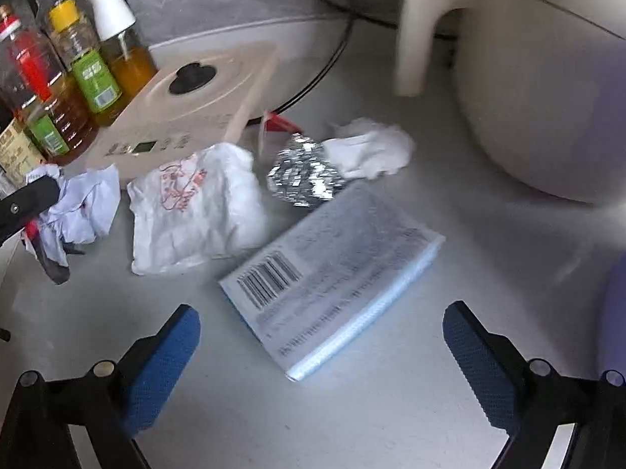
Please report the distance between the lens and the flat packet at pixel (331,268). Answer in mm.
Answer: Around 154 millimeters
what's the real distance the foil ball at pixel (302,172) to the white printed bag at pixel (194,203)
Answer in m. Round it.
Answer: Around 0.08 meters
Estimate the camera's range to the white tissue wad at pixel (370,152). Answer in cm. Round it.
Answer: Around 20 centimeters
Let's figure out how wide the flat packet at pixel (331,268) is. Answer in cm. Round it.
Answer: Around 7 centimeters
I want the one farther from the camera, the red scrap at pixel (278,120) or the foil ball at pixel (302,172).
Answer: The red scrap
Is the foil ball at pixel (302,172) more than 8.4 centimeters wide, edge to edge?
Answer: Nope
